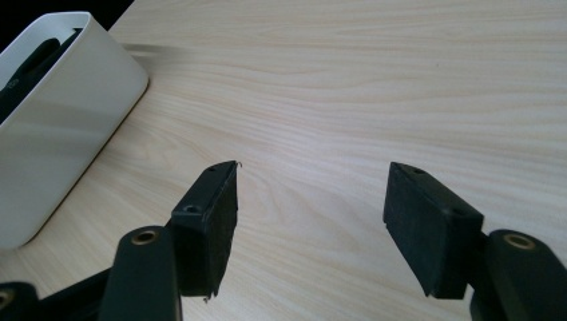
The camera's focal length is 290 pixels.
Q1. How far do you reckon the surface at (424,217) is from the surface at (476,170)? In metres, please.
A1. Roughly 0.128m in a straight line.

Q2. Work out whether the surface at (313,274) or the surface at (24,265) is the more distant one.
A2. The surface at (24,265).

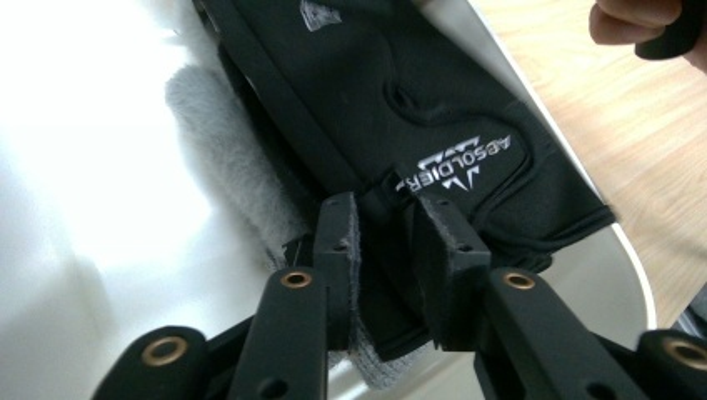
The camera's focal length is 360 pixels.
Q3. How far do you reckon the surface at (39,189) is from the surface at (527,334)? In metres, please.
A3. Roughly 0.205m in a straight line.

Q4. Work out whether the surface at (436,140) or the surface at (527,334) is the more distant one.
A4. The surface at (436,140).

